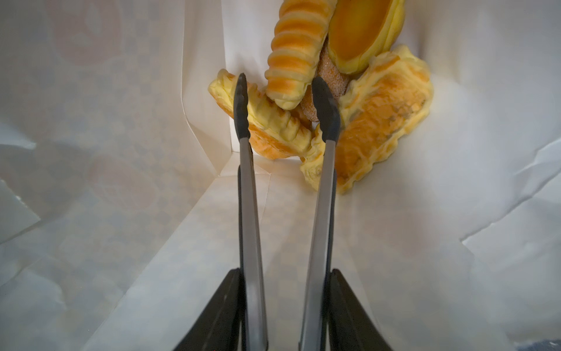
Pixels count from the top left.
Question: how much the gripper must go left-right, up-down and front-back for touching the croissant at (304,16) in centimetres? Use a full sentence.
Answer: The arm brings its fingertips to the croissant at (304,16) by translating the gripper 2.0 cm to the right, 12.1 cm up and 13.7 cm forward.

